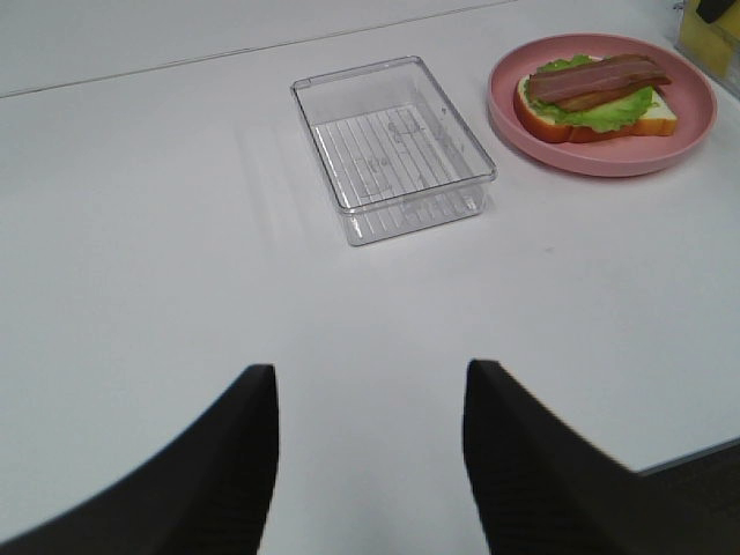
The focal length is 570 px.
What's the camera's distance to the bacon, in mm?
546 millimetres
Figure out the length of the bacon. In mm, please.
131 millimetres
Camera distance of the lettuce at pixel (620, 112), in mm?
534 millimetres
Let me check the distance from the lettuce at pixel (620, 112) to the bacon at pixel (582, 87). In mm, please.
43 millimetres
